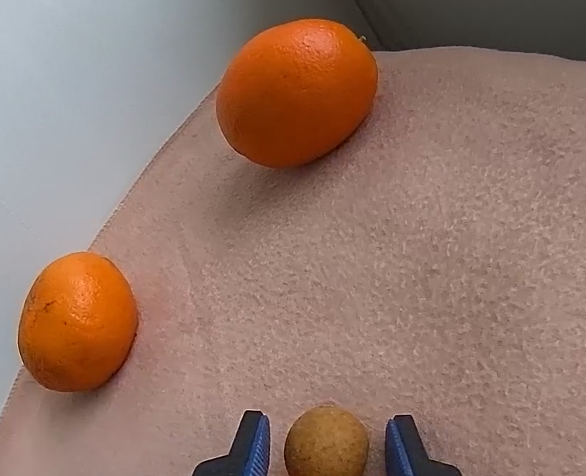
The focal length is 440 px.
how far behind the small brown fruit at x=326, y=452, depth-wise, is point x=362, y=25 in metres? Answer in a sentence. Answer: Point x=362, y=25 is more remote from the camera than the small brown fruit at x=326, y=452 by 0.291 meters.
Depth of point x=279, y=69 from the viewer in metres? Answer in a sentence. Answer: Relative to the camera, point x=279, y=69 sits at a depth of 0.172 meters.
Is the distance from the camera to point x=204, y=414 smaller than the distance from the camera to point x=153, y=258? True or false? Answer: true
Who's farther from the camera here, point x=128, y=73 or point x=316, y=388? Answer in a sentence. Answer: Depth comparison of point x=128, y=73 and point x=316, y=388: the farther is point x=128, y=73.
